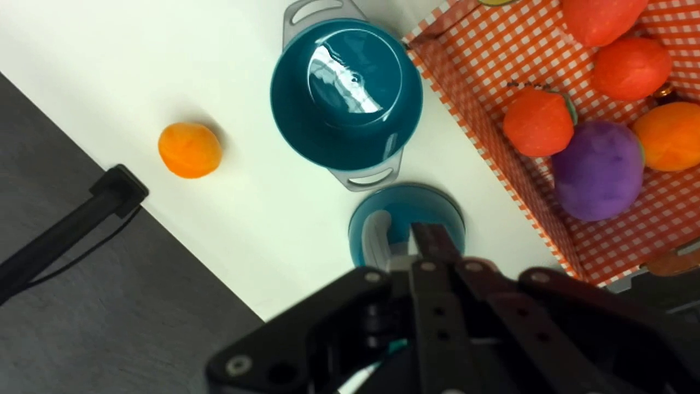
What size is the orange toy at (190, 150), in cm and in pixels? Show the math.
Actual size ~ 5.3 cm
Edges: (190, 122), (190, 179)
Size in the image = 179 - 122 = 57 px
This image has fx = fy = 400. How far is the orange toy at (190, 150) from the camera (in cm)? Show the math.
Distance = focal length * actual size / size in the image = 400 * 5.3 / 57 = 37.2 cm
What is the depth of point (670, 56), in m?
0.298
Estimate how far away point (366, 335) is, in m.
0.124
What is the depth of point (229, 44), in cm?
36.0
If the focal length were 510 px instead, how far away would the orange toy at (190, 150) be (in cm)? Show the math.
Distance = focal length * actual size / size in the image = 510 * 5.3 / 57 = 47.4 cm
